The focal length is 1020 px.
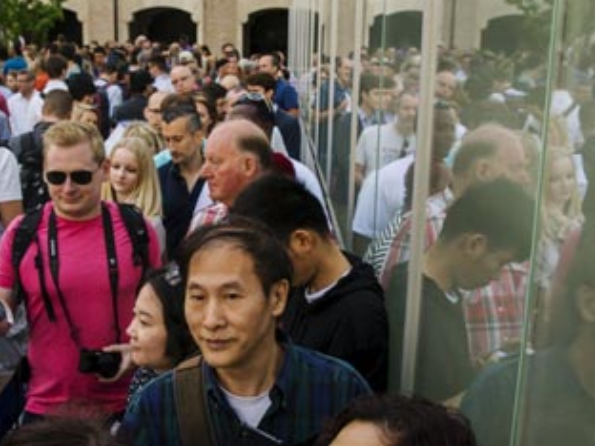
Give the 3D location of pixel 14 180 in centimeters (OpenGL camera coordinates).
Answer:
(-153, 23, -548)

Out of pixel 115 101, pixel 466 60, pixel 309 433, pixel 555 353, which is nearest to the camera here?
pixel 555 353

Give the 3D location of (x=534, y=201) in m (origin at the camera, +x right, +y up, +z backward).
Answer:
(0.33, 0.03, -1.45)

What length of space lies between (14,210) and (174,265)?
9.00 feet

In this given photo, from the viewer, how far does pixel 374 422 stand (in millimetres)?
1776

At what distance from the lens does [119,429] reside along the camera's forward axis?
2.37 meters

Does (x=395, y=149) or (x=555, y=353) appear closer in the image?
(x=555, y=353)

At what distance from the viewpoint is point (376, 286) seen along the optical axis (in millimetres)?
3044

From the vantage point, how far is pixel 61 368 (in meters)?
3.74

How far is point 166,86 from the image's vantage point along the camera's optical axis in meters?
13.7

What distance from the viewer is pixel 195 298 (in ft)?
7.73

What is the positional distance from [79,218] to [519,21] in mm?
2604

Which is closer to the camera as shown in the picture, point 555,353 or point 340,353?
point 555,353

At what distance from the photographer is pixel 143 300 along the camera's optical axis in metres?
2.99

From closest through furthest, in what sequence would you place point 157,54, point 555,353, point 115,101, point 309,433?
point 555,353 → point 309,433 → point 115,101 → point 157,54

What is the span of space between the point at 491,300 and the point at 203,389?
2.76 ft

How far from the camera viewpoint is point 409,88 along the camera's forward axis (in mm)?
2851

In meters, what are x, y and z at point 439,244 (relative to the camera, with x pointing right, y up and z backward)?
(0.31, -0.05, -2.25)

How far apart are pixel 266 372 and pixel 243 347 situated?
108 mm

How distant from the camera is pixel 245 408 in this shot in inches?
93.2

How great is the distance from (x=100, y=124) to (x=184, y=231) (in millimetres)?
6100

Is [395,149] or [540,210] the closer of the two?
[540,210]
